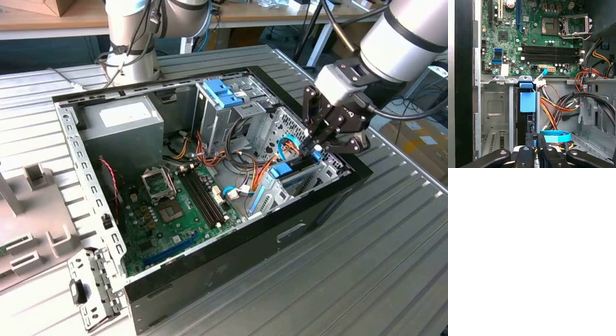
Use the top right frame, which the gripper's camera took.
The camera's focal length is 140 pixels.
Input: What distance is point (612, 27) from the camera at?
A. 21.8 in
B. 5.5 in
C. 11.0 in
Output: C
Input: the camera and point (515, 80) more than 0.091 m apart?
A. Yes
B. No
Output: A
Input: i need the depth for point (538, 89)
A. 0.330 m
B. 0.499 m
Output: A
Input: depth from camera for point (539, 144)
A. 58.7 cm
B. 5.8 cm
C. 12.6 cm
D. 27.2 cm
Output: C
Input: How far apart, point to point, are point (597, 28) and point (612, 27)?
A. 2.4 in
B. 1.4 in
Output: B
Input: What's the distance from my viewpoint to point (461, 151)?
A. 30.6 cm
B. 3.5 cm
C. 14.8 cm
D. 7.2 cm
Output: C
